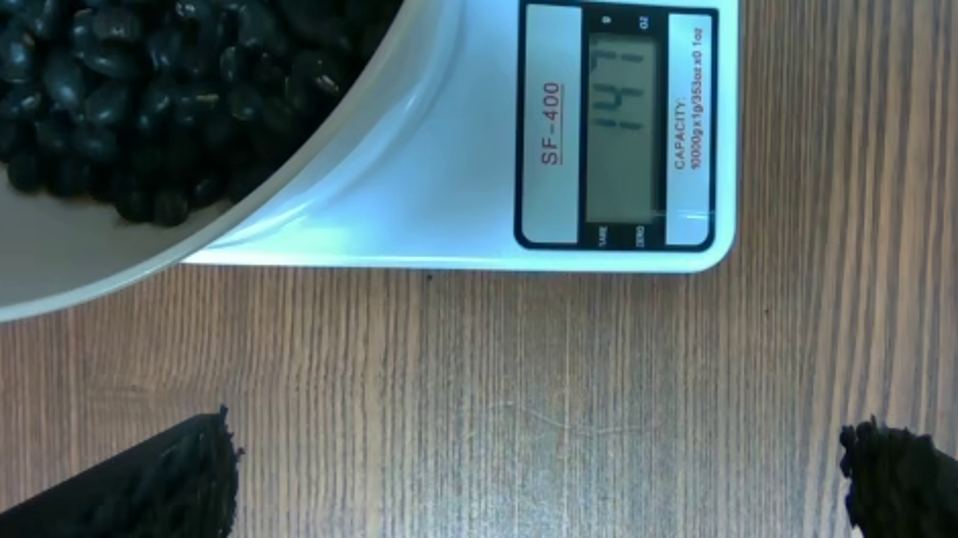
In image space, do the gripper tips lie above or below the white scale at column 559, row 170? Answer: below
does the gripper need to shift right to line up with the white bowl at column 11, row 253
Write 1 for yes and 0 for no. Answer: 0
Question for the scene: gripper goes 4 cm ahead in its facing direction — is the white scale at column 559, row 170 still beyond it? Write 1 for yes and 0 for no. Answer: 1
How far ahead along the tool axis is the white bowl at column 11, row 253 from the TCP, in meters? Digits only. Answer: 0.04
